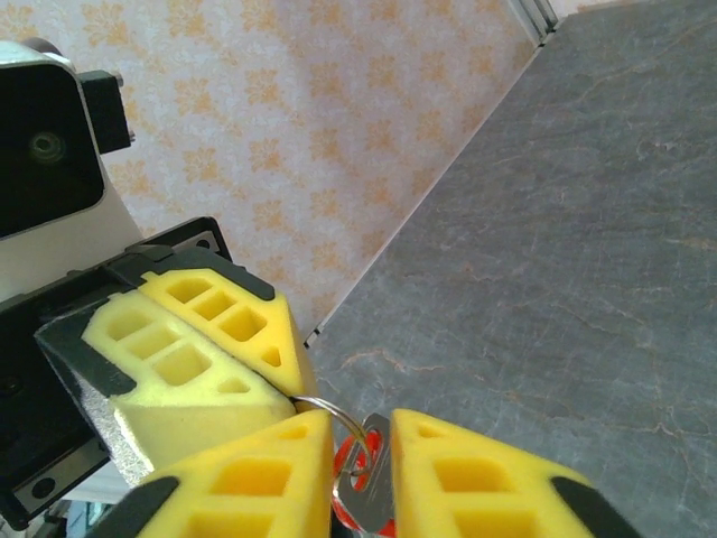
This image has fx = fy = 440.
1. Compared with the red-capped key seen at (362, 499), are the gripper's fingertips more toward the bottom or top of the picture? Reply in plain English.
The gripper's fingertips are nearer the top of the picture than the red-capped key seen at (362, 499).
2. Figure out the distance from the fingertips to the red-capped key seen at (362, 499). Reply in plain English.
The separation between the fingertips and the red-capped key seen at (362, 499) measures 1.3 inches.
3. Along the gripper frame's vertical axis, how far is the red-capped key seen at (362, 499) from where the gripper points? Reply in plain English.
The up/down offset of the red-capped key seen at (362, 499) from the tool axis, in the gripper's frame, is 1.3 inches down.
